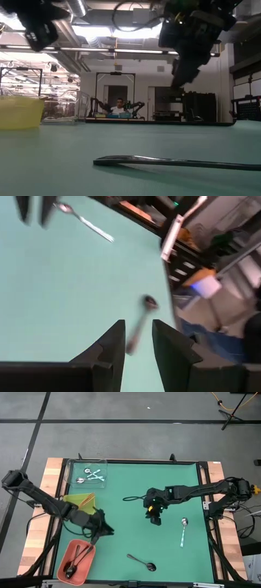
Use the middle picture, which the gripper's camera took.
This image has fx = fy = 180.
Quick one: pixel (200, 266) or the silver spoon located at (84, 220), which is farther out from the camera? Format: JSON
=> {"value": "pixel (200, 266)"}
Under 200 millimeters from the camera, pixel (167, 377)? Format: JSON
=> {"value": true}
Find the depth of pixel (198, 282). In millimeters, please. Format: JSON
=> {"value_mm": 898}
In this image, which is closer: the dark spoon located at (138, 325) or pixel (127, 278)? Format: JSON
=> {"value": "dark spoon located at (138, 325)"}
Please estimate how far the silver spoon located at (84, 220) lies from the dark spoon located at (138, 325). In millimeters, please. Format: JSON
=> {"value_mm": 311}
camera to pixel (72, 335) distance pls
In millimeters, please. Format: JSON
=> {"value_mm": 266}
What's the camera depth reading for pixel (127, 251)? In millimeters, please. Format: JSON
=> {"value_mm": 491}
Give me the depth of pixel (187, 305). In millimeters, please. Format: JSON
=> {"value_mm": 1164}
